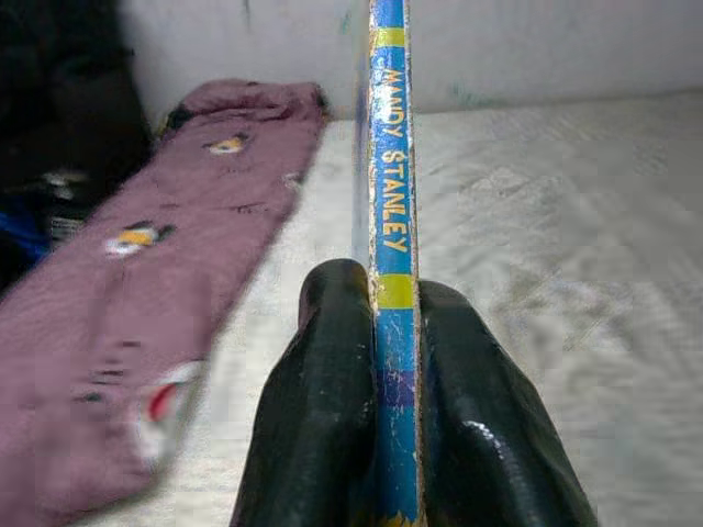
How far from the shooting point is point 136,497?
431 mm

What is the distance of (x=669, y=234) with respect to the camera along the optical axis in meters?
0.708

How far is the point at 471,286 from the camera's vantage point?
25.58 inches

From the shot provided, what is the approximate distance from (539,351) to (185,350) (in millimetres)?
438

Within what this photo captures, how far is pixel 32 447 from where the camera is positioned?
1.411ft

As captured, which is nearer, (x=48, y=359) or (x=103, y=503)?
(x=103, y=503)

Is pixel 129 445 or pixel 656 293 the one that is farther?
pixel 656 293

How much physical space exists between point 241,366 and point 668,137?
3.507ft

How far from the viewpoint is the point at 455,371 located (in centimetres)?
6.3

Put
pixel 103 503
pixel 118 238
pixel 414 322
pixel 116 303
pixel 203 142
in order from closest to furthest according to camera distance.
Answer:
pixel 414 322, pixel 103 503, pixel 116 303, pixel 118 238, pixel 203 142

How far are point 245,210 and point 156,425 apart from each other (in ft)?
1.600

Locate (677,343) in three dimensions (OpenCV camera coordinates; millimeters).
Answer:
(385, 94, 523)

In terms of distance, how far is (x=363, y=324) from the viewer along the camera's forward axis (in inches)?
2.80

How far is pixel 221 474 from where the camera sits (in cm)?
44.4

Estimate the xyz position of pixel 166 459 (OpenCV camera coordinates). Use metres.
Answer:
(-0.192, 0.203, 0.459)

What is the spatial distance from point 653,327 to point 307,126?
97.6 cm

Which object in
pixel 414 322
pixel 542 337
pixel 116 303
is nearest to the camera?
pixel 414 322

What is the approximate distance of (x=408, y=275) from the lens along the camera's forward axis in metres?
0.078

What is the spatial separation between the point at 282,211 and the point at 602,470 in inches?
26.12

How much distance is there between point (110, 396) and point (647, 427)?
572 millimetres

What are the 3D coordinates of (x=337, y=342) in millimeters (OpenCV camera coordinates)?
(-2, 12, 66)

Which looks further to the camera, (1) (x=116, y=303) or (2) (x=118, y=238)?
(2) (x=118, y=238)

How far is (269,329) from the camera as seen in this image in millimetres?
621
